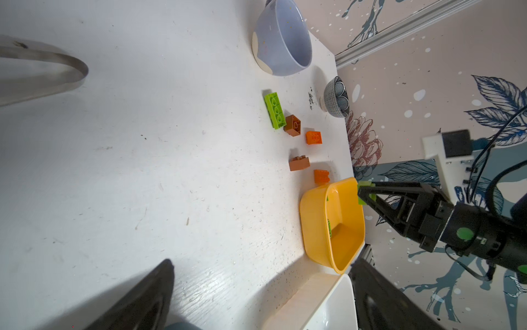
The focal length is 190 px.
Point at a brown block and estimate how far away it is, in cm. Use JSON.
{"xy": [299, 163], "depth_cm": 37.6}
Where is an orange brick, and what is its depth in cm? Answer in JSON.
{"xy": [313, 138], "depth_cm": 46.9}
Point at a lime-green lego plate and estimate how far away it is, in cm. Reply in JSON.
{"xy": [271, 98], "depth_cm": 36.1}
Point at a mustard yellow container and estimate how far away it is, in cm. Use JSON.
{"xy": [344, 223], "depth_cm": 54.0}
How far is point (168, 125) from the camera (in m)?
0.215
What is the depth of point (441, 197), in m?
0.244
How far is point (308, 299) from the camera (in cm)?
30.8
